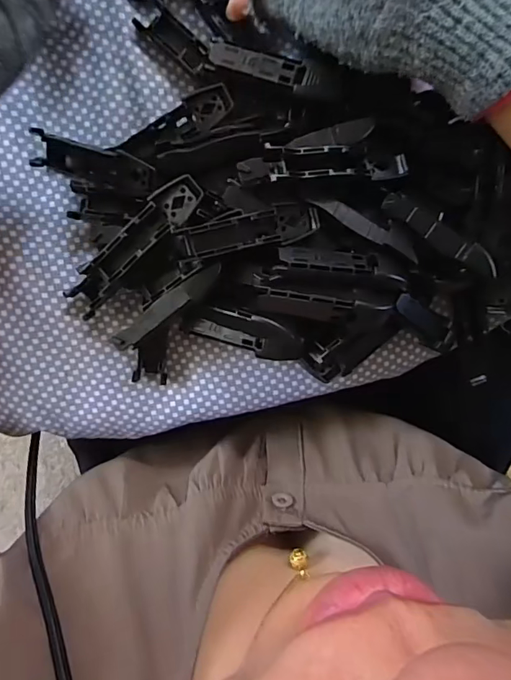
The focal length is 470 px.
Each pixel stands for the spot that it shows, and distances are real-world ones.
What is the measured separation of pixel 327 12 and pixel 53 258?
176 mm

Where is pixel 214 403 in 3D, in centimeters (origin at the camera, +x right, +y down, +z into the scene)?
(-2.3, 3.6, 27.2)

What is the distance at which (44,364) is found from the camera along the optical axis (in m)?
0.258

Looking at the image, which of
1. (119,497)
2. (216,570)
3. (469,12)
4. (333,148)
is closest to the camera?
(469,12)

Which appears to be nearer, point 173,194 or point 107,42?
point 173,194

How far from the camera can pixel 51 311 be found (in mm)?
252

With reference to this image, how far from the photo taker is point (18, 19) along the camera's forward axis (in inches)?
7.24

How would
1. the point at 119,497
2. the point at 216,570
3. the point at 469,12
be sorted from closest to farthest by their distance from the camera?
the point at 469,12 < the point at 216,570 < the point at 119,497

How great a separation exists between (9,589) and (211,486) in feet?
0.362

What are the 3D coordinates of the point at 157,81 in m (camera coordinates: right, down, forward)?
(-0.050, -0.133, 0.244)

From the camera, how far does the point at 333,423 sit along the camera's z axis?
31.9cm

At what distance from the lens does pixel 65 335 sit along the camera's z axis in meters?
0.255

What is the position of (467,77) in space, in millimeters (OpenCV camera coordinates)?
(86, -107, 192)

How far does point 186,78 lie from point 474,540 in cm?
27.0

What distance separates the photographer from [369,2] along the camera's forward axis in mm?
185

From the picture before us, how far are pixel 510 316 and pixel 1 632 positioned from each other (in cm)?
29.0

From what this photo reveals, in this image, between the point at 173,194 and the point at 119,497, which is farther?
the point at 119,497

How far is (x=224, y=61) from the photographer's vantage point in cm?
22.7

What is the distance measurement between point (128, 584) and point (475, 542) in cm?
16.5

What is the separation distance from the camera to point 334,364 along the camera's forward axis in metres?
0.250

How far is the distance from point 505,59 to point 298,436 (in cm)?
22.9

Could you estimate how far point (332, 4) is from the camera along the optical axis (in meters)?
0.194

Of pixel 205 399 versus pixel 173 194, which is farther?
pixel 205 399
